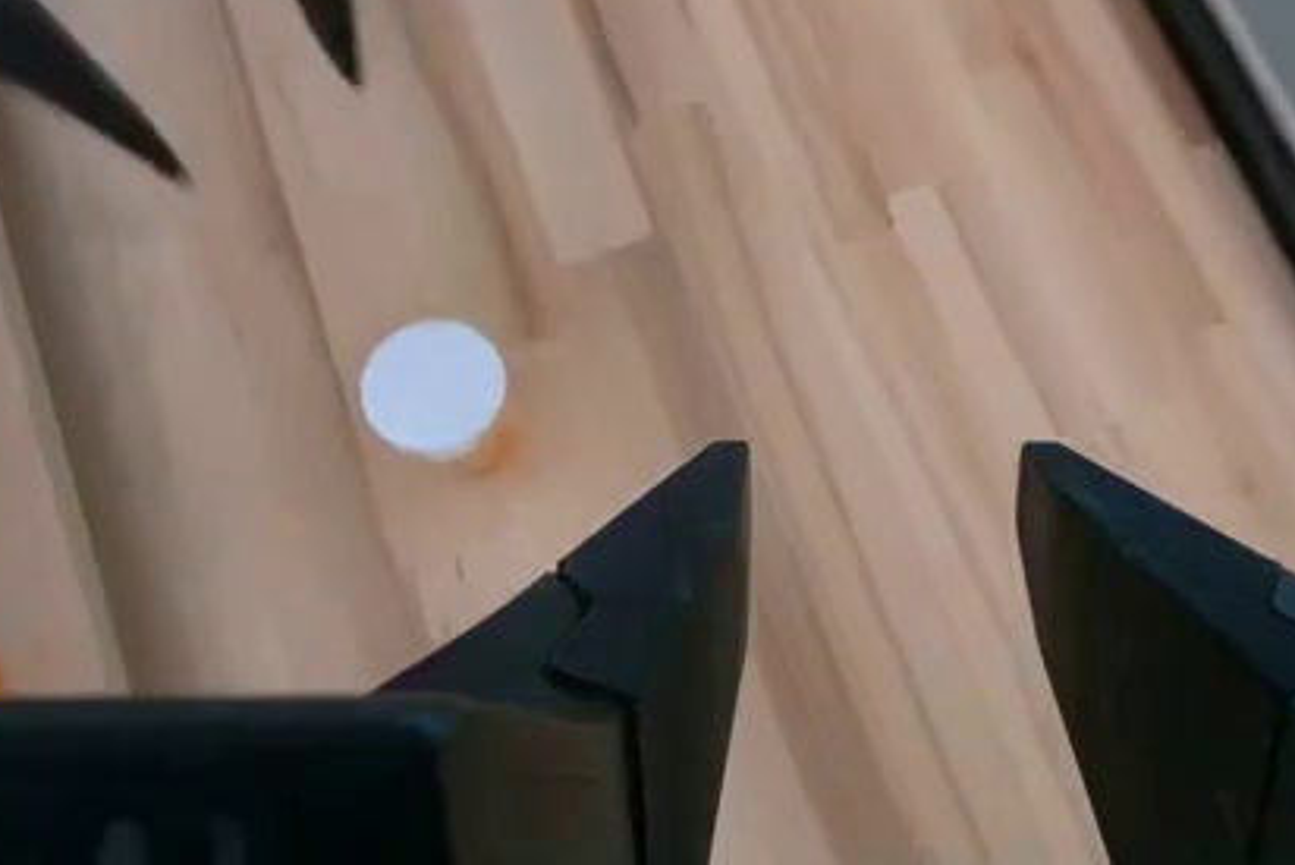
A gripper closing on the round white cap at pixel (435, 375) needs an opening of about 0.04 m.
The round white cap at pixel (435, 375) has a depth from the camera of 0.33 m.
